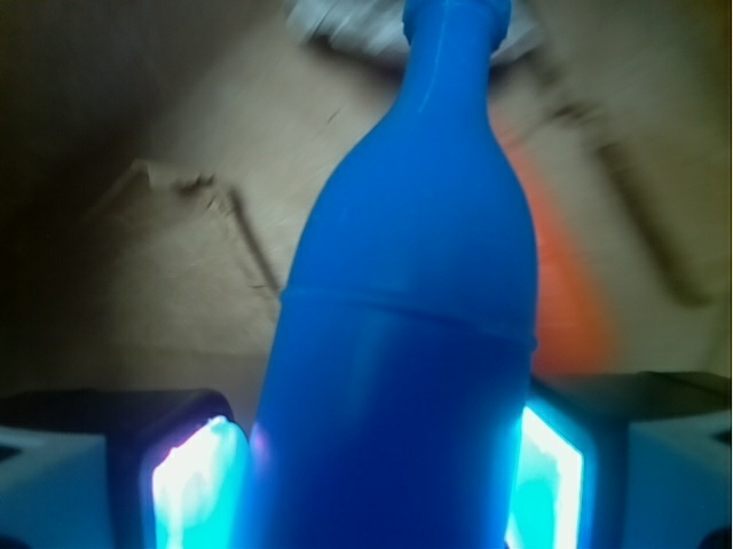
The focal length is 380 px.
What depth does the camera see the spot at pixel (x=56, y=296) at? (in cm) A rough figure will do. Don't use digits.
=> twelve centimetres
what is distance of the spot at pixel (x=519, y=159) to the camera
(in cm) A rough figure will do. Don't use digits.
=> eleven centimetres
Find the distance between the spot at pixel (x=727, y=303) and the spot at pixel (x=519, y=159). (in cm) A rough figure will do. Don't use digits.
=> eight centimetres
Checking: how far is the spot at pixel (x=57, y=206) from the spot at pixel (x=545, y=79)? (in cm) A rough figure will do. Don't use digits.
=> sixteen centimetres
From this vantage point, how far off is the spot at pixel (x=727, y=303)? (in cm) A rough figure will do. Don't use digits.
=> eleven centimetres
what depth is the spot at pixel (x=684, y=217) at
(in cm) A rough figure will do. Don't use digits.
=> eleven centimetres
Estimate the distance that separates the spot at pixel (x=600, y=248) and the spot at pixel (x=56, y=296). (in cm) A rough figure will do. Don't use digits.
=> eighteen centimetres
